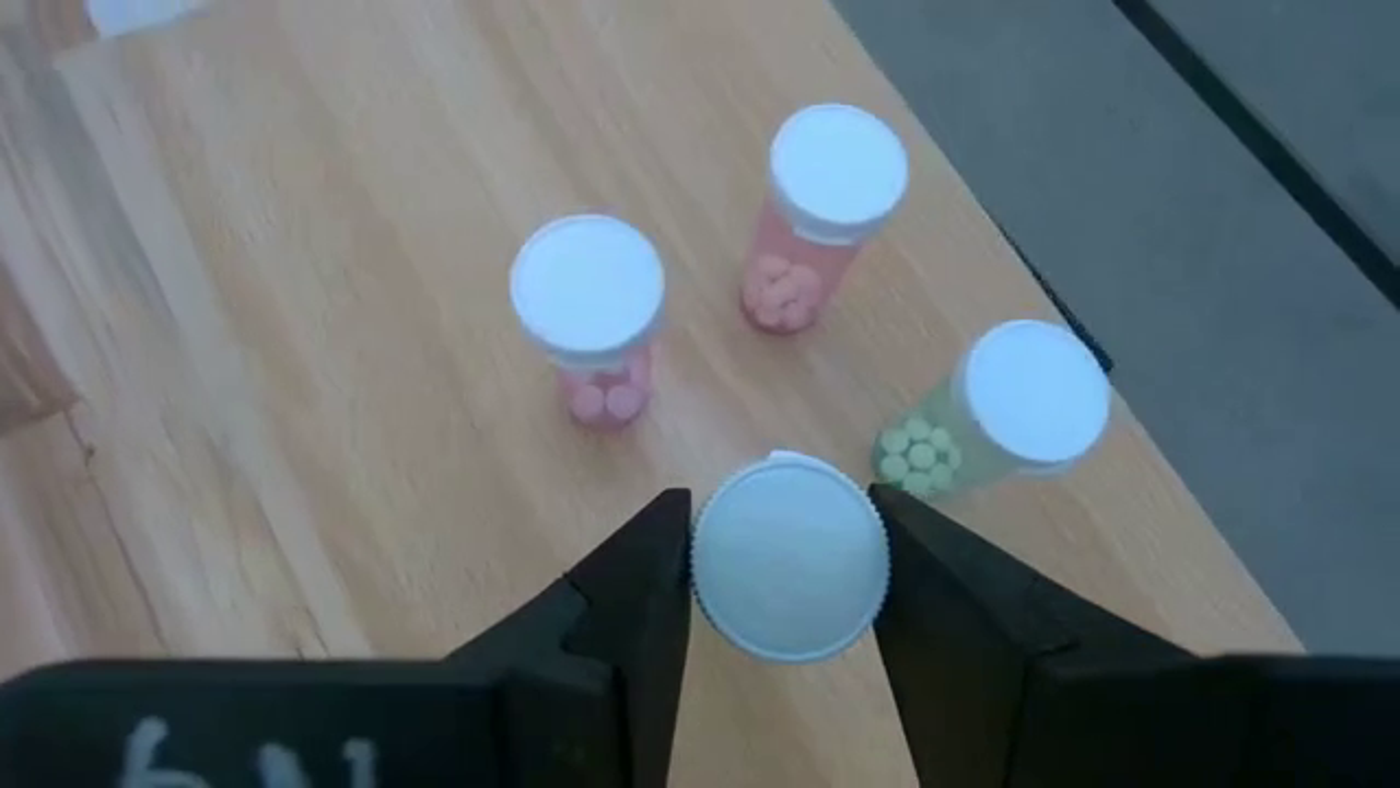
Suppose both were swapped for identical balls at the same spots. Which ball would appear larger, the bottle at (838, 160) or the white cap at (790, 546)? the white cap
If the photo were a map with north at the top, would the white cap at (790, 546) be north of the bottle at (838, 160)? no
